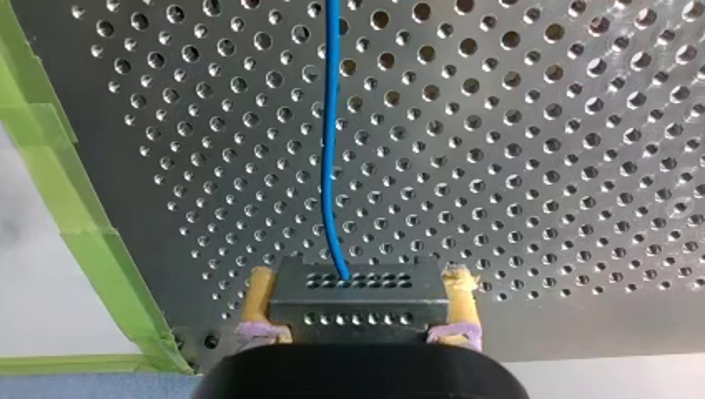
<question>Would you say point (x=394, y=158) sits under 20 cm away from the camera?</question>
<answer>no</answer>
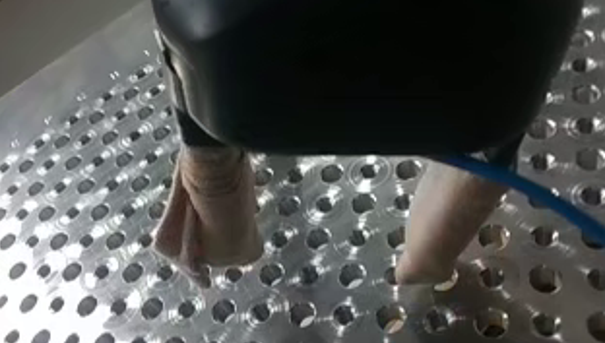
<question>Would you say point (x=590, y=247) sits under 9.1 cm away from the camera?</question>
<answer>no</answer>
